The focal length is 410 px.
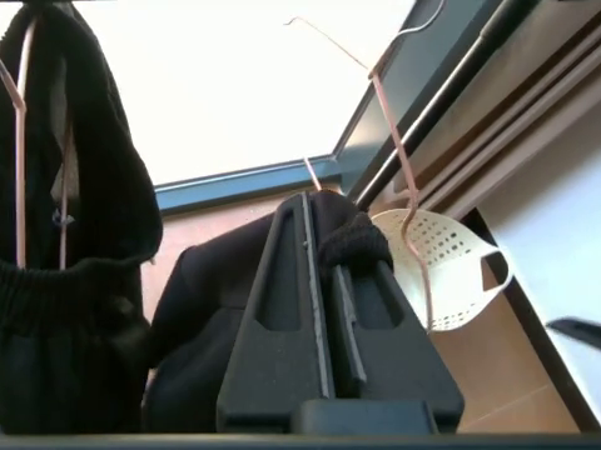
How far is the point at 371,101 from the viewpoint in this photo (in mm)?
1319

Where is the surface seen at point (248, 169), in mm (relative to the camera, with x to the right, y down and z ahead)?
(-196, -214, 1521)

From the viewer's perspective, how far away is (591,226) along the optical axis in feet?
3.77

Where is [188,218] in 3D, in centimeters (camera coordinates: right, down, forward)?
(-39.3, -2.8, 141.0)

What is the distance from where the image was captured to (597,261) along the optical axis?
45.44 inches

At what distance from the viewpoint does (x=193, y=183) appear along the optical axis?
144.6 cm

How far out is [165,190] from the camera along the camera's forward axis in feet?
4.61

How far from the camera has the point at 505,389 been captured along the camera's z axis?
1347mm

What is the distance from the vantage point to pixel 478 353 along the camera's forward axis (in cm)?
138.3

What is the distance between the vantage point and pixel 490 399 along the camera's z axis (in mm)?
1323

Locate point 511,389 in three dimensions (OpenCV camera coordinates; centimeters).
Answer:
(69.2, 54.0, 135.2)

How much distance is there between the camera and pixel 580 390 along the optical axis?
1.31 meters
